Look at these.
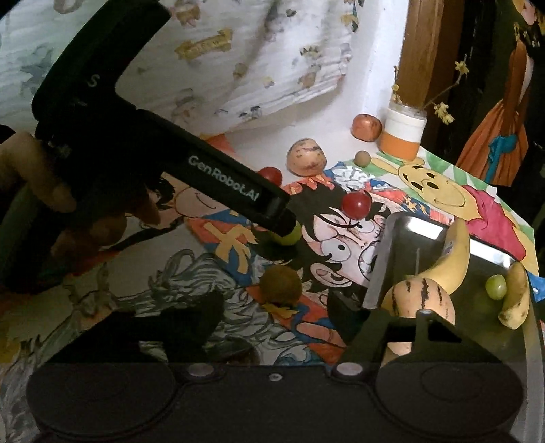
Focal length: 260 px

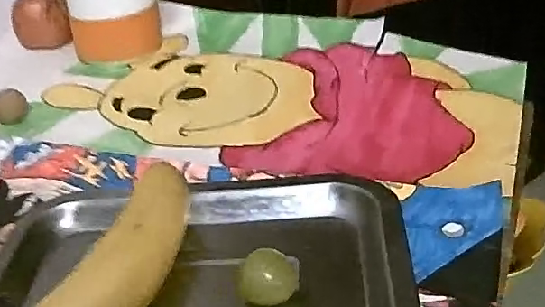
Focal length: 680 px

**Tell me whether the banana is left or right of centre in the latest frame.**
left

